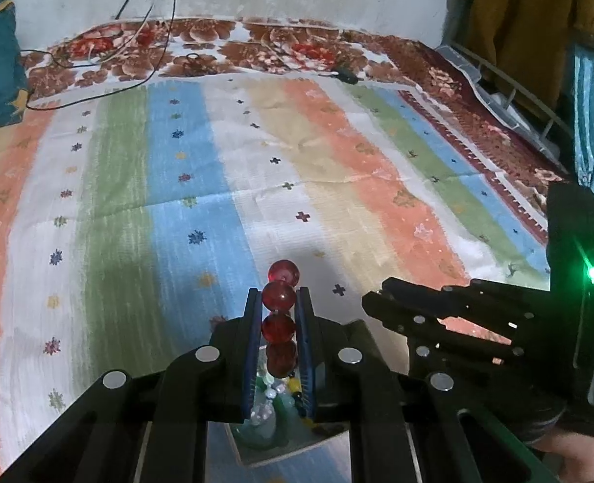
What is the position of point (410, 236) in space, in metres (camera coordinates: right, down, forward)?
(0.176, -0.007, 0.442)

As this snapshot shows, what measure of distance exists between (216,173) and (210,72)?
0.408 meters

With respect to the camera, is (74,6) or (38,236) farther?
(74,6)

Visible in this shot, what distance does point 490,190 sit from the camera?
60.5 cm

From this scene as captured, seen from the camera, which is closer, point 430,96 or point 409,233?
point 409,233

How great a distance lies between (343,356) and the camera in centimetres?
7.9

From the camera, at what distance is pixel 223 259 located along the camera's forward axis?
1.149 feet

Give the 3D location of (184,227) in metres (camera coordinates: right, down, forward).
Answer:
(-0.143, -0.017, 0.365)

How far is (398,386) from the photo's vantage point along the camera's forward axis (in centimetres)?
7.0

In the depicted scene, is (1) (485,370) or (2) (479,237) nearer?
(1) (485,370)

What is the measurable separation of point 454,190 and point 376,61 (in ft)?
1.955

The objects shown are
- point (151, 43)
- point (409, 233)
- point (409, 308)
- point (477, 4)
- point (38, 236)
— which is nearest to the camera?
point (409, 308)

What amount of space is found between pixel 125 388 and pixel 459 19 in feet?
5.133

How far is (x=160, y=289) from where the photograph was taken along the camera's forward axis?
0.307m

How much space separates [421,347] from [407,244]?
12.22 inches

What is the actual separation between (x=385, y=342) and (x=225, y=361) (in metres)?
0.282

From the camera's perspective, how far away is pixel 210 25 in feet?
2.397

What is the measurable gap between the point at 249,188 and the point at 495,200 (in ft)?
1.821

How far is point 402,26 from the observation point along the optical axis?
0.977m

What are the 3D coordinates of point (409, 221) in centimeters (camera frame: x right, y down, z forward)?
(18.1, -3.0, 46.2)

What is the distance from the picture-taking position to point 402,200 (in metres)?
0.489

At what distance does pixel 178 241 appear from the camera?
1.153ft

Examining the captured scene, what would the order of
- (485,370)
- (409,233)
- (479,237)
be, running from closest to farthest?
(485,370)
(409,233)
(479,237)
